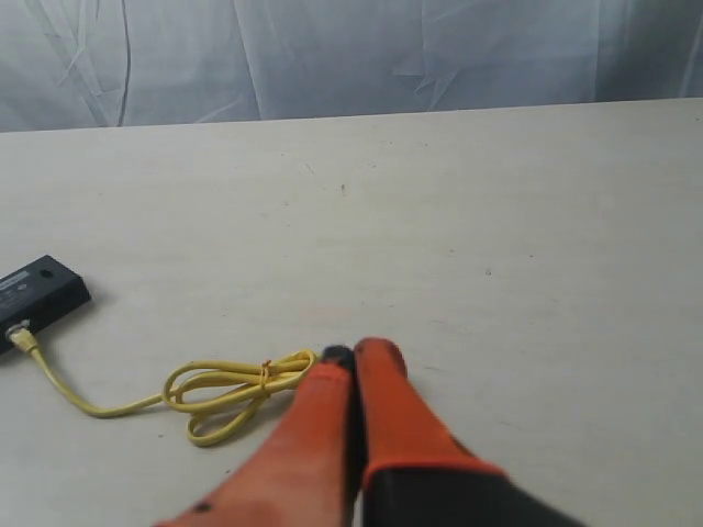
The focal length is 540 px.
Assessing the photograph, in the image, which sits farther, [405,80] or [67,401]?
[405,80]

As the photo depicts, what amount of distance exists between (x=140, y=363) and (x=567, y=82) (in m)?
0.645

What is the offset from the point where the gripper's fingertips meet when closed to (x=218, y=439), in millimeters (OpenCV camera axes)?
(-77, 80, 192)

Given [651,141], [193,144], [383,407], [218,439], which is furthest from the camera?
[193,144]

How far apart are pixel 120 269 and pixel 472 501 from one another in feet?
1.467

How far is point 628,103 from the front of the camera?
0.632 metres

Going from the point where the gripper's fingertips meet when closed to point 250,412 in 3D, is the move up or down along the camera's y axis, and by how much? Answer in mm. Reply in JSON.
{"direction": "down", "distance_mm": 67}

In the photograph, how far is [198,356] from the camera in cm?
37.0

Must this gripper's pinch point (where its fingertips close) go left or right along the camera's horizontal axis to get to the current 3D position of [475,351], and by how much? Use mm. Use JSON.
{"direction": "right", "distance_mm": 79}

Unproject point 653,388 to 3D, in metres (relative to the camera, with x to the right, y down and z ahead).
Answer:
(0.176, 0.085, 0.317)

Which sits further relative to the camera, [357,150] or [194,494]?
[357,150]

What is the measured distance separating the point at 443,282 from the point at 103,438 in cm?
24.7

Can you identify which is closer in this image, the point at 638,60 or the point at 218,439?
the point at 218,439

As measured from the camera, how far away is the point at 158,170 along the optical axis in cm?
60.1

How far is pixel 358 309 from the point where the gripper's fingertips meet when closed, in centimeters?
27.3

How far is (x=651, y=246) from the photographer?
420 mm

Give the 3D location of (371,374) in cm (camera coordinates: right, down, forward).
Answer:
(0.4, 2.4, 9.8)

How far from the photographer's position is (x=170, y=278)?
442 mm

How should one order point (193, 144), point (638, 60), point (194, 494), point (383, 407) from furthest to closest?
point (638, 60) > point (193, 144) > point (194, 494) > point (383, 407)

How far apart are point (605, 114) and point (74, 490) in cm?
60.9

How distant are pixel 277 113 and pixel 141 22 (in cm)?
22.9

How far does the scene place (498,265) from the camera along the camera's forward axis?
1.373ft

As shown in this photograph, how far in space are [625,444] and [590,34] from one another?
576 millimetres

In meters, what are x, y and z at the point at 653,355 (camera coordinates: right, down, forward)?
(0.186, 0.070, 0.336)

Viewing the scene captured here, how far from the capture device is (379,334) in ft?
1.215

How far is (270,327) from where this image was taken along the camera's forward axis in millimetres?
385

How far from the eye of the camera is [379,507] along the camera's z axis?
0.062 m
